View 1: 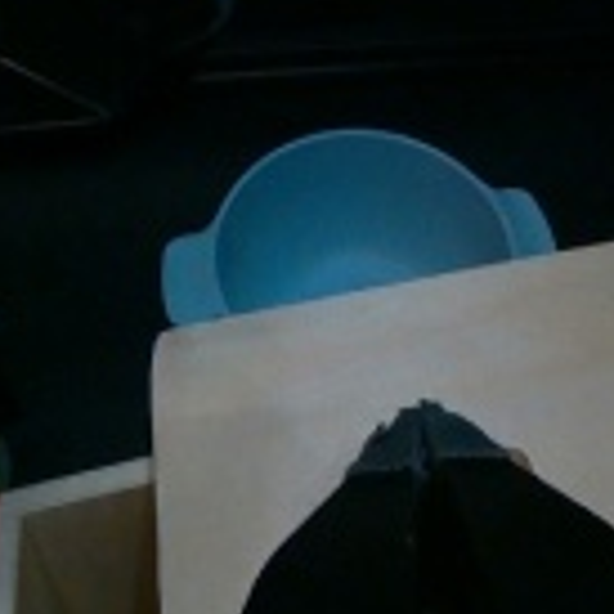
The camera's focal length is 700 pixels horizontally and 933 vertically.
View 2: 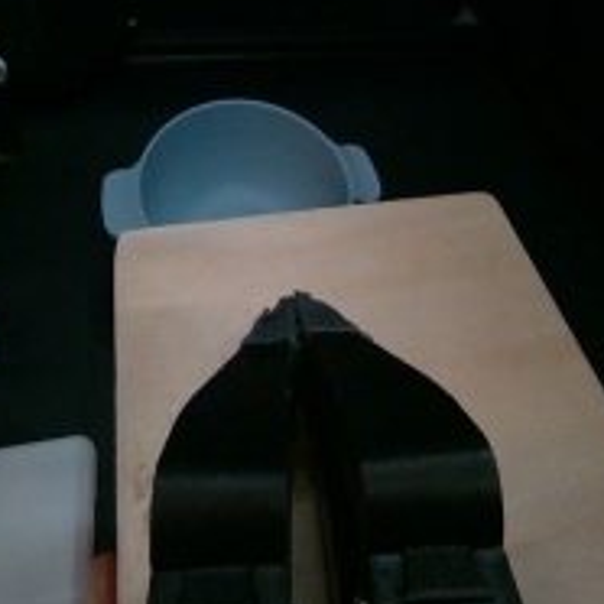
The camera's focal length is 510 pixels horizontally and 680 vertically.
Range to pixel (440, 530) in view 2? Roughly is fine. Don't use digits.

seventy-four millimetres

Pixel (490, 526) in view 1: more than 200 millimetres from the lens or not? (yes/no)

no

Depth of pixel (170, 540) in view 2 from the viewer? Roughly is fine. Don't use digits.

seventy-two millimetres

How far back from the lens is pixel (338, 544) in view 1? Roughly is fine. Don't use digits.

ninety-two millimetres

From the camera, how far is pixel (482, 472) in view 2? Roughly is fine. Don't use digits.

seventy-six millimetres

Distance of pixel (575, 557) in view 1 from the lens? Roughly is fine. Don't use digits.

eighty-three millimetres

